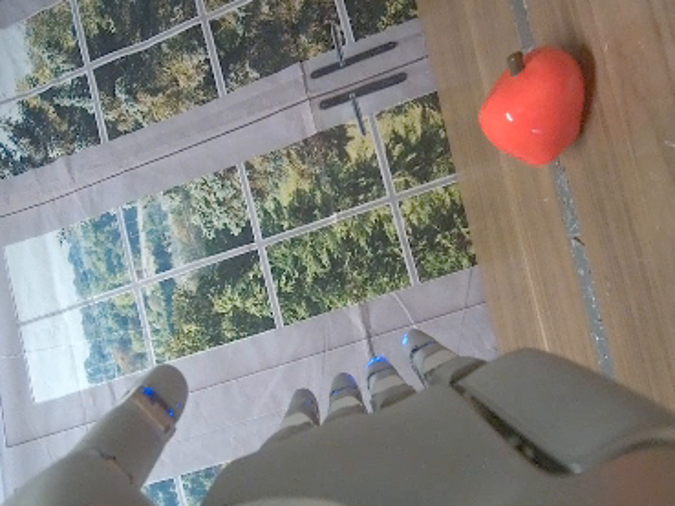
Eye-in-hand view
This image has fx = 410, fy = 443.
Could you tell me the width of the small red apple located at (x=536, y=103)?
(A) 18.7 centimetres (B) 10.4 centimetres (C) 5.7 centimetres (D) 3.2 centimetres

(C) 5.7 centimetres

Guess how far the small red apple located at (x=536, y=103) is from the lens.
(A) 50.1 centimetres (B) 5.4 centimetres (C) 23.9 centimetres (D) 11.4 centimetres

(C) 23.9 centimetres

